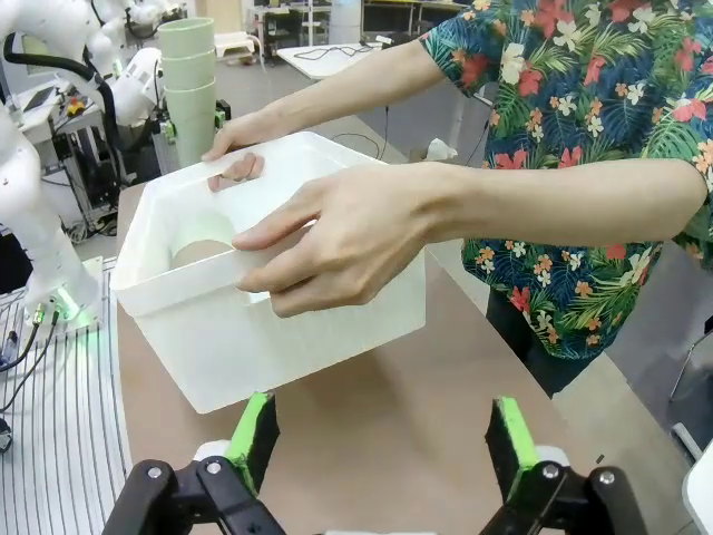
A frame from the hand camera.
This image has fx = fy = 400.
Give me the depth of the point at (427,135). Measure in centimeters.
About 320.1 cm.
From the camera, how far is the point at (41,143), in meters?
1.769 m from the camera.
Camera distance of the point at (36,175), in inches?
Its depth is about 22.8 in.
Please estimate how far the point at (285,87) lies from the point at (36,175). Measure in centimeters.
roughly 387.4 cm
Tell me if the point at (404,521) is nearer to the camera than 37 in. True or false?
true
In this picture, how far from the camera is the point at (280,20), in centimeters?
It's about 434.6 cm away.
